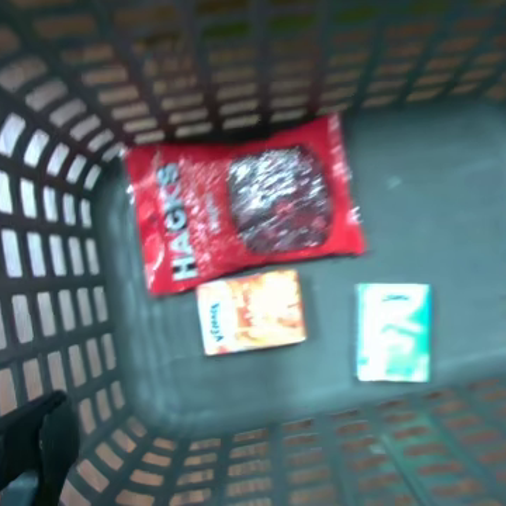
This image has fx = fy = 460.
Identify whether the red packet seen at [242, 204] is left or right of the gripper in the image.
Left.
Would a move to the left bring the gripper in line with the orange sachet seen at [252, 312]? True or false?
True.
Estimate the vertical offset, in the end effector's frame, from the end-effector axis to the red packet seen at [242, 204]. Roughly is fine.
4 cm down.
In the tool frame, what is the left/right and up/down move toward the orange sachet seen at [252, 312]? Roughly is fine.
4 cm left, then 12 cm down.
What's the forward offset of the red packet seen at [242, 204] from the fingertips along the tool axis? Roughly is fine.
25 cm.
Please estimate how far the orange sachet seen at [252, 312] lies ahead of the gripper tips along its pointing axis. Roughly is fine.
22 cm.
